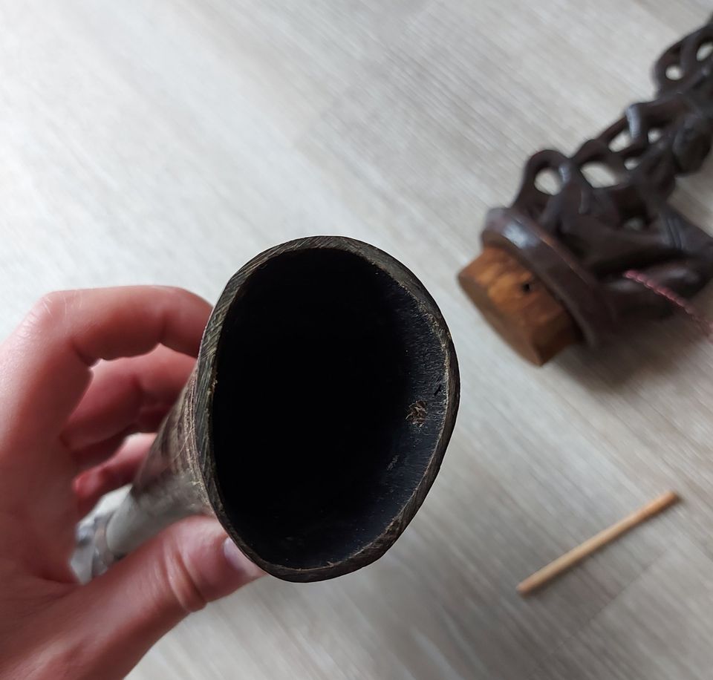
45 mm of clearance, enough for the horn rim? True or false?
false

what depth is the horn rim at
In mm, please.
247 mm

